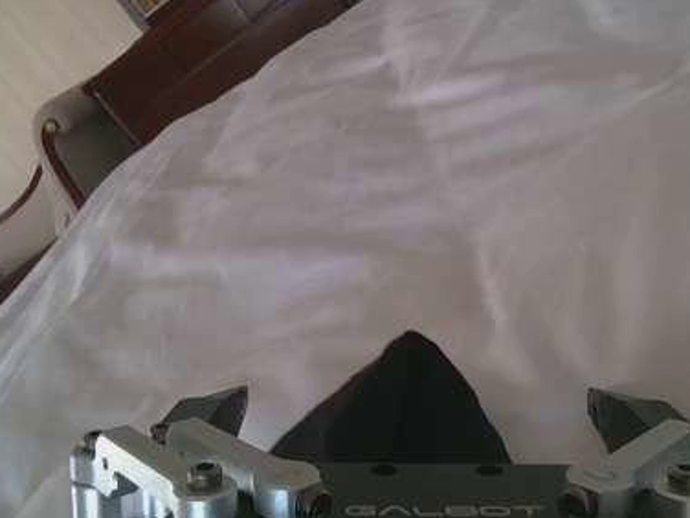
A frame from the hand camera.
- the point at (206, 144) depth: 41.2 inches
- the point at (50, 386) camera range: 21.6 inches
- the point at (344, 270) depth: 16.0 inches
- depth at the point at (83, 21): 134.2 inches
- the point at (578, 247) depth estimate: 10.2 inches
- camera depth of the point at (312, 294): 16.1 inches
